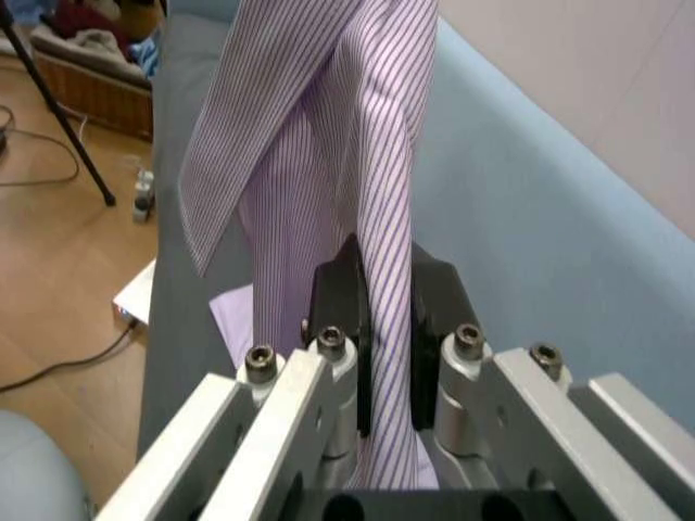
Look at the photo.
Query: please estimate depth for the fabric at pixel x=379, y=217
Result: Roughly 5 inches
Query: please estimate depth for point x=659, y=385
Result: Roughly 20 inches
Query: please estimate depth for point x=395, y=77
Result: Roughly 5 inches
Query: please estimate depth for point x=337, y=160
Result: Roughly 6 inches
Query: please estimate depth for point x=323, y=40
Result: Roughly 6 inches
Query: please estimate depth for point x=378, y=119
Result: Roughly 5 inches
Query: Point x=323, y=134 closer than point x=404, y=80? True or false?
Result: False
